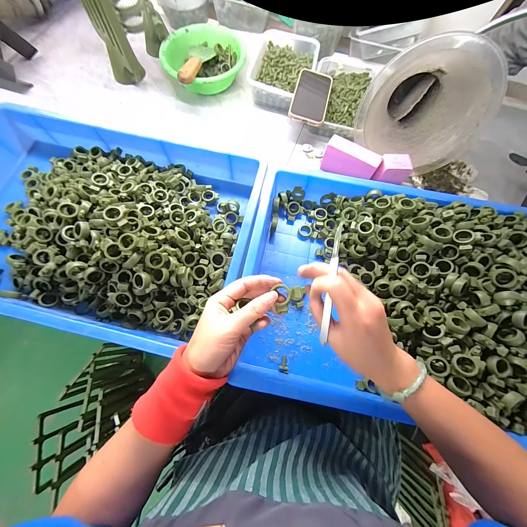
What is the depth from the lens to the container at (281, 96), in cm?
57.3
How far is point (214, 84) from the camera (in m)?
0.528
